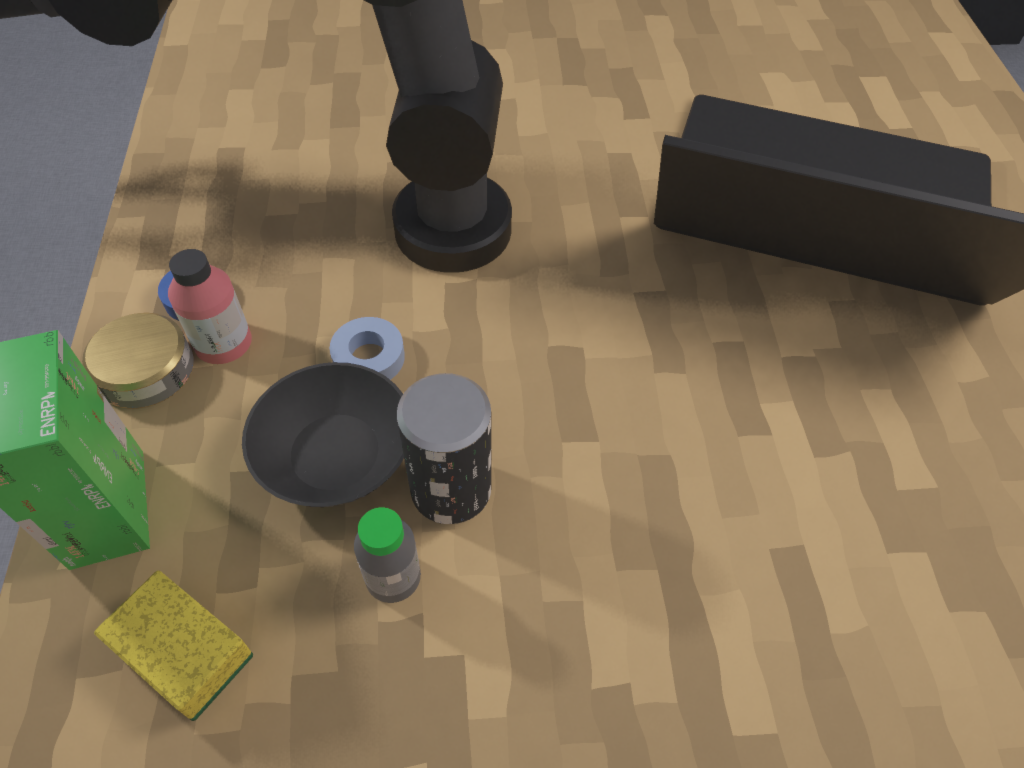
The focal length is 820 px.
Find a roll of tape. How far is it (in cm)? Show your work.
Location: (369, 335)
Edge pixels: (335, 333), (404, 354)
Span in pixels = √((404 − 335)² + (354 − 333)²) = 72 px
True span ≈ 6.7 cm
Depth = focal length × true span / span in pixels = 820 × 6.7 / 72 = 76.3 cm
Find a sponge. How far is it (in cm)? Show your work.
Location: (175, 645)
Edge pixels: (127, 599), (224, 688)
Span in pixels = √((224 − 127)² + (688 − 599)²) = 132 px
True span ≈ 9.3 cm
Depth = focal length × true span / span in pixels = 820 × 9.3 / 132 = 57.8 cm
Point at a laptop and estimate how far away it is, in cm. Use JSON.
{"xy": [840, 204], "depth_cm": 65.6}
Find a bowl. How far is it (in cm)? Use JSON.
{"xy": [324, 435], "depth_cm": 69.2}
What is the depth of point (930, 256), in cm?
71.0
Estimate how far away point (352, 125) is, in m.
0.93
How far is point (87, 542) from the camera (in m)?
0.60
